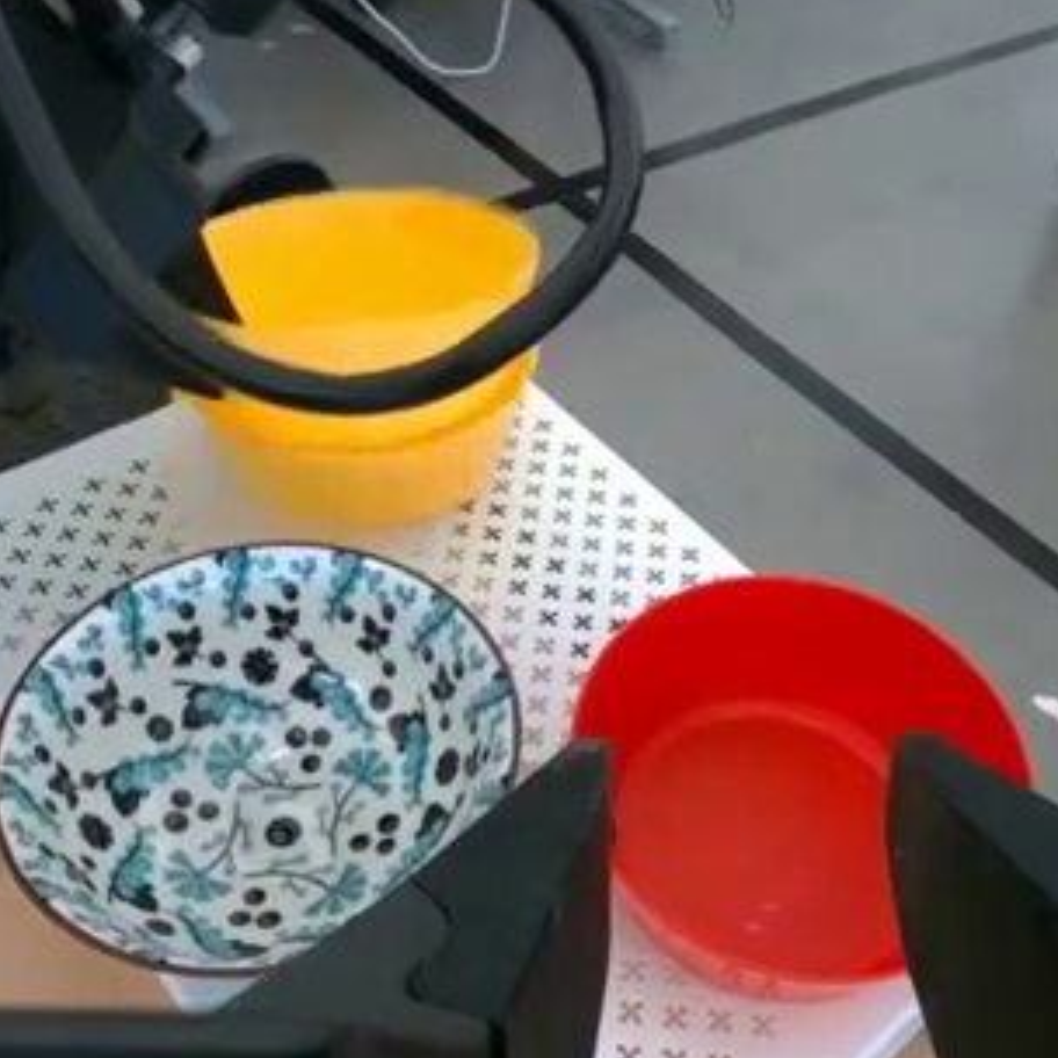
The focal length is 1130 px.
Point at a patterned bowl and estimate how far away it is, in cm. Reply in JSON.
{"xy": [259, 722], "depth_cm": 30.8}
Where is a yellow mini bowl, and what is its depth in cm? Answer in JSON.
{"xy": [367, 273], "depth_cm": 41.0}
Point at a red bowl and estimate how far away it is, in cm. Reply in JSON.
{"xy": [760, 687], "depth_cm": 33.4}
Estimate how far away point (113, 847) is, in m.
0.272
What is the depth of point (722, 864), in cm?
31.1
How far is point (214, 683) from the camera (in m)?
0.304
